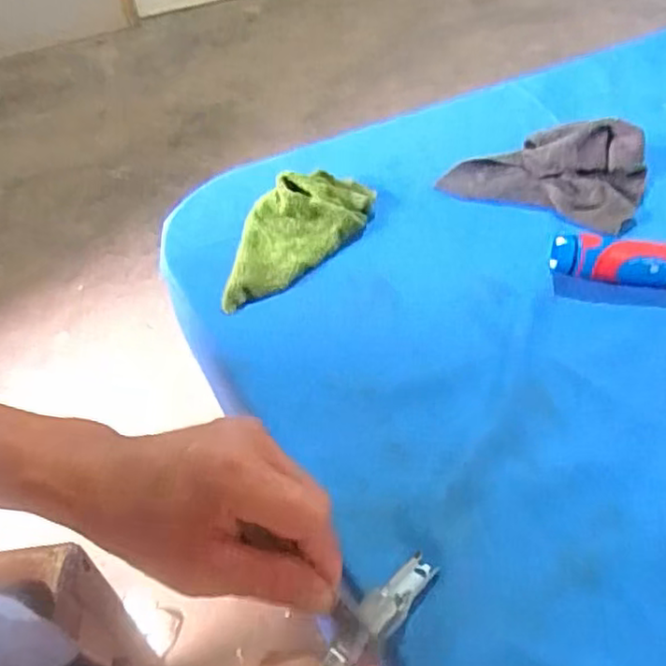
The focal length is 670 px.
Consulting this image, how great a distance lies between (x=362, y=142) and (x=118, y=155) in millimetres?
1261

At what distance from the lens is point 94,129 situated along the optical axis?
176.6 centimetres

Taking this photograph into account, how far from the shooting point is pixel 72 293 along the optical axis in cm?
142.4

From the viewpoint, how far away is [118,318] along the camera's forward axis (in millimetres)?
1386

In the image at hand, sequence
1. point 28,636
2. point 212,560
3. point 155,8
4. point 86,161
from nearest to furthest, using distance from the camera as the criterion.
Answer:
point 212,560, point 28,636, point 86,161, point 155,8

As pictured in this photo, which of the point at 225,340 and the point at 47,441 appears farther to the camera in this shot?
the point at 225,340

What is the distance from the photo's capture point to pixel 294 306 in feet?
1.562

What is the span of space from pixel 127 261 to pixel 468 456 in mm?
1228

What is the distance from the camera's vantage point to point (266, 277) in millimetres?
483

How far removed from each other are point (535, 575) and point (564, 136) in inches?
14.53

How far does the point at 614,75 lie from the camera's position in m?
0.683

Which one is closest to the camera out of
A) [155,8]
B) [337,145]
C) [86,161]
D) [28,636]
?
[28,636]

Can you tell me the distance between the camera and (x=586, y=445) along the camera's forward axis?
388 mm

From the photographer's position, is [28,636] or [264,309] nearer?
[28,636]

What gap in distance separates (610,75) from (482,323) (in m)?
0.386

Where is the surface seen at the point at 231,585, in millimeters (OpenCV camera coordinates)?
(-46, 114, 302)

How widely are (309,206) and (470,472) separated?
0.240 metres

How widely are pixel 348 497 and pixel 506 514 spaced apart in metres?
0.086

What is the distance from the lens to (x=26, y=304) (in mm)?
1412

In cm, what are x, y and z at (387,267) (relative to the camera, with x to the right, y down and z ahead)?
(4.1, -4.8, 49.7)

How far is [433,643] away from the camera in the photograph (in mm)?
320

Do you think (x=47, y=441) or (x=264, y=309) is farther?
(x=264, y=309)

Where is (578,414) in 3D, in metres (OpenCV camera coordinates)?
(0.148, 0.049, 0.404)
